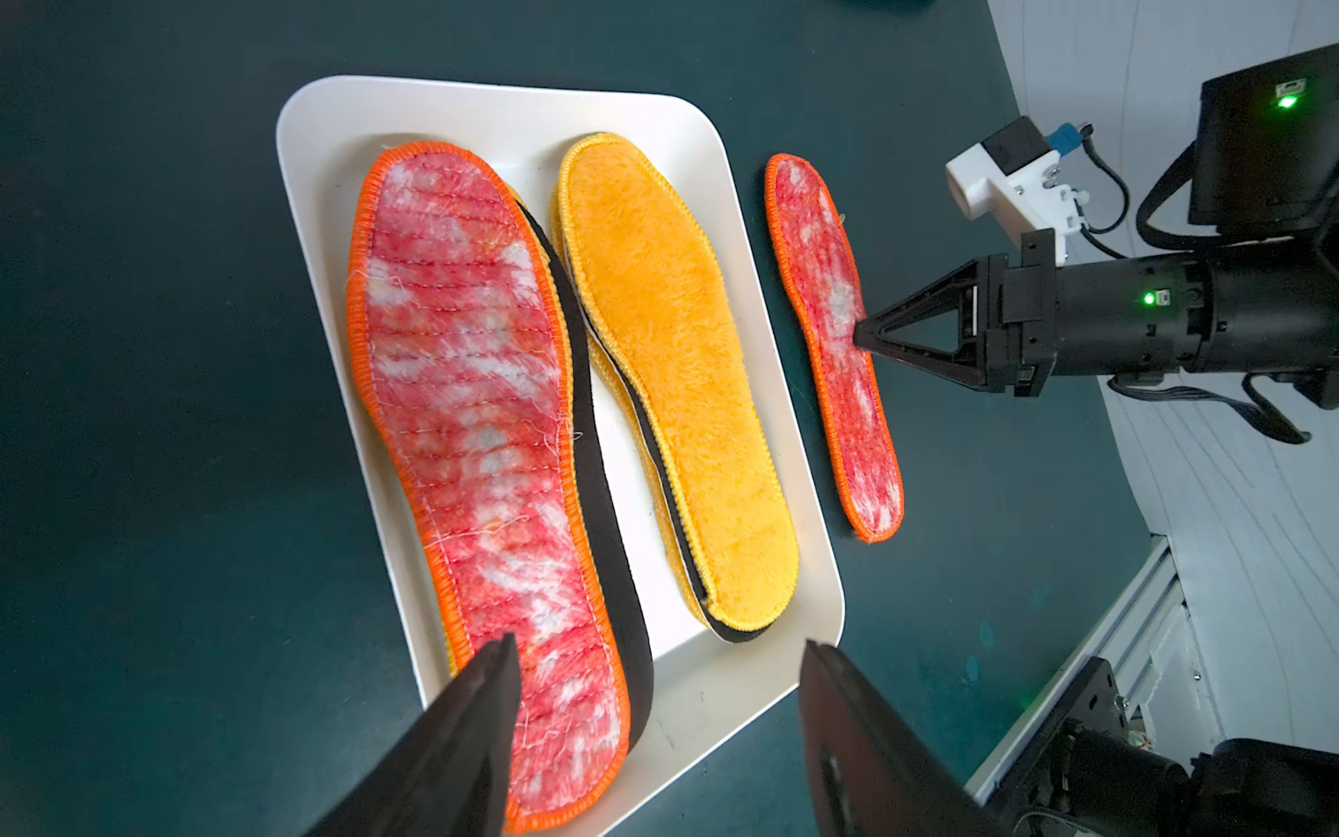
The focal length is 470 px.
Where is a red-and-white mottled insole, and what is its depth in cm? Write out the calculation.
Position in the image: (816, 259)
Endpoints: (787, 155), (890, 536)
Apparent size = sqrt((890 - 787)^2 + (536 - 155)^2) = 395 px
Actual size ≈ 23.5 cm
Depth = focal length * actual size / apparent size = 470 * 23.5 / 395 = 28.0 cm
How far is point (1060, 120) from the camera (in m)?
0.48
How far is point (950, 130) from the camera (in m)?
0.41
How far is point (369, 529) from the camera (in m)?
0.18
